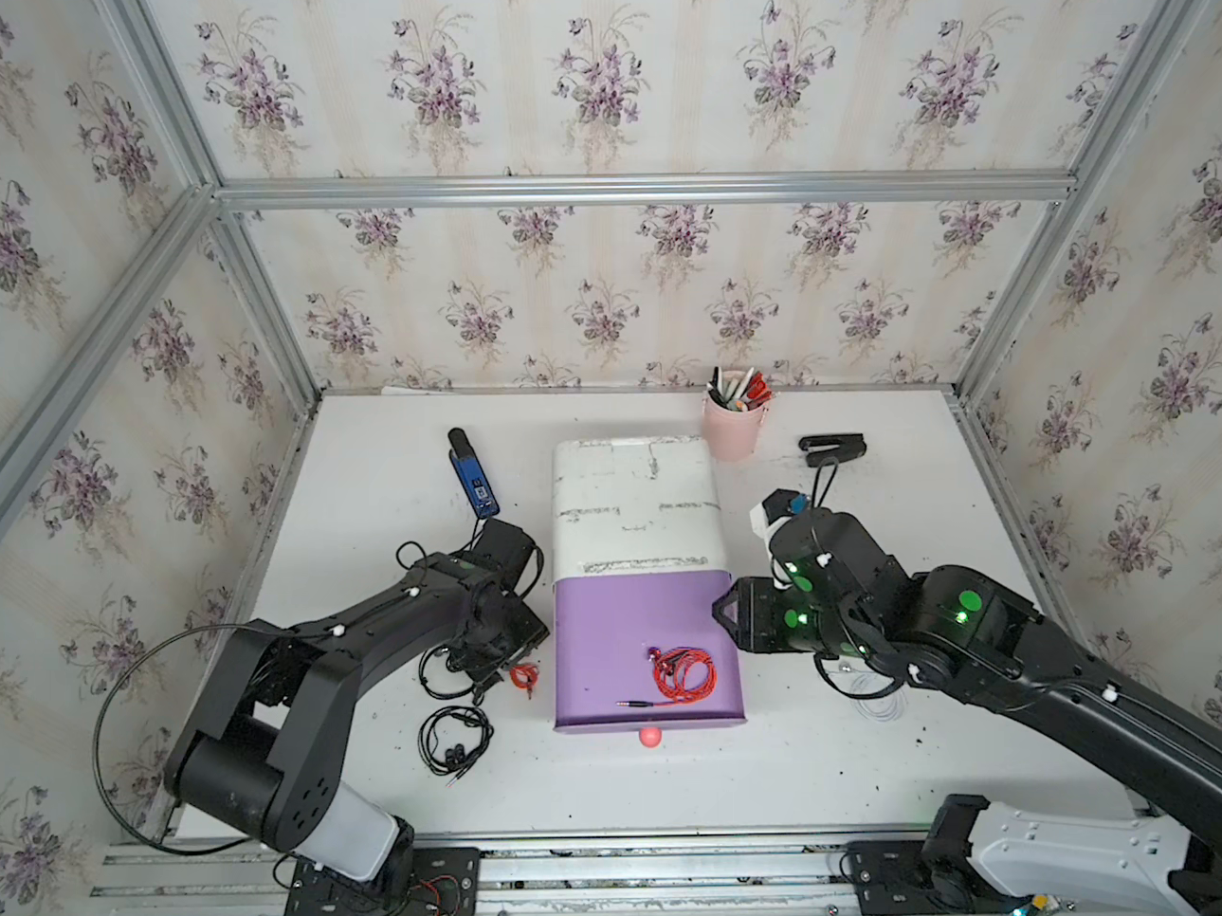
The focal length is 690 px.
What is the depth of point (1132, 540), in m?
0.913
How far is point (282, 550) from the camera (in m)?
1.037
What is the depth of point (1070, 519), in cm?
103.0
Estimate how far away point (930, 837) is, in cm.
68.2
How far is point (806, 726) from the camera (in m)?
0.859
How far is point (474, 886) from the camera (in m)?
0.747
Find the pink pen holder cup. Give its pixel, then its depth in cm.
(737, 405), 104.4 cm
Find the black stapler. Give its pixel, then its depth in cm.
(844, 446), 113.0 cm
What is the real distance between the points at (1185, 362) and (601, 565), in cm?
73.7
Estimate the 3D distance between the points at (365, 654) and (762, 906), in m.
0.535
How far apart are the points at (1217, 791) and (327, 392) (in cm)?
125.9
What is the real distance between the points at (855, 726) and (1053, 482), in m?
0.520
